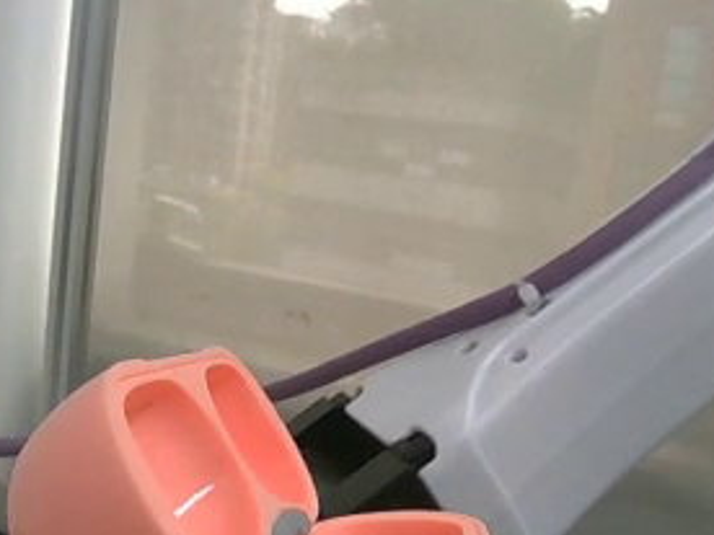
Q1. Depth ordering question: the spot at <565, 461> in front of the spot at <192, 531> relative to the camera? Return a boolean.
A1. false

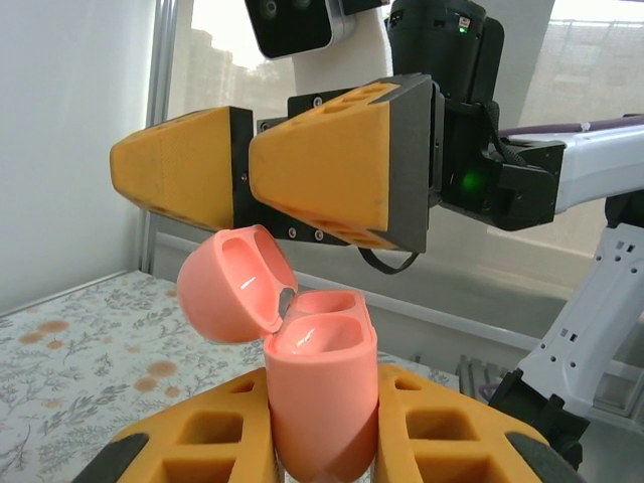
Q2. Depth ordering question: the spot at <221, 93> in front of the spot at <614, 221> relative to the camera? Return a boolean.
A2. false

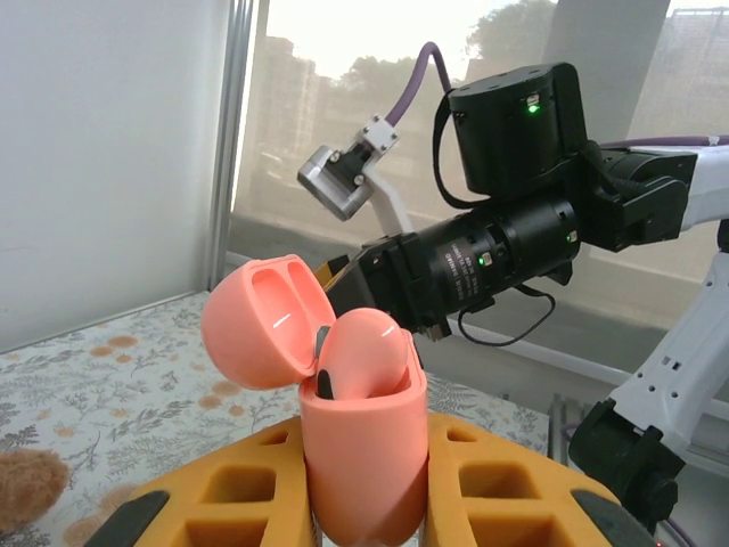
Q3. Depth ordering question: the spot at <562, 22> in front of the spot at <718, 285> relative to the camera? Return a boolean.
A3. false

